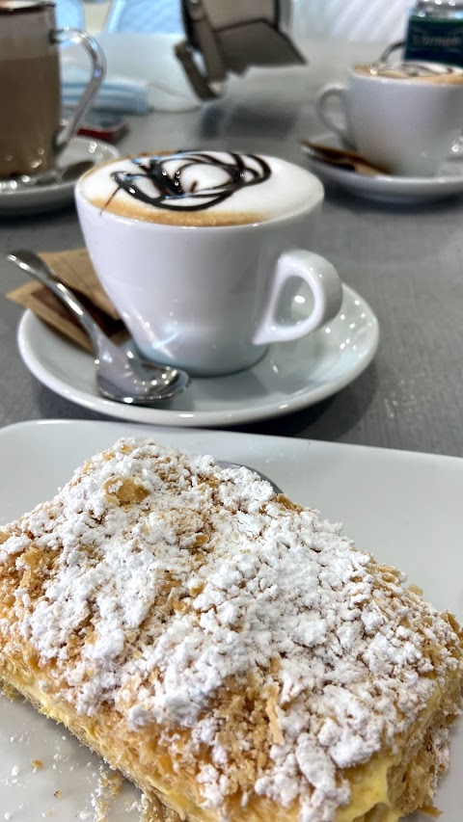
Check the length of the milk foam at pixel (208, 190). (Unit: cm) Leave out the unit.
9.0
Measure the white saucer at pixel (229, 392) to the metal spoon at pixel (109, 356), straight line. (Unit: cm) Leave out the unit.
4.8
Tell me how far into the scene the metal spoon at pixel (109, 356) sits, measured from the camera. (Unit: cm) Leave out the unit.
37.7
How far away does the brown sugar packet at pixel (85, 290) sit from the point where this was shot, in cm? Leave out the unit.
41.1
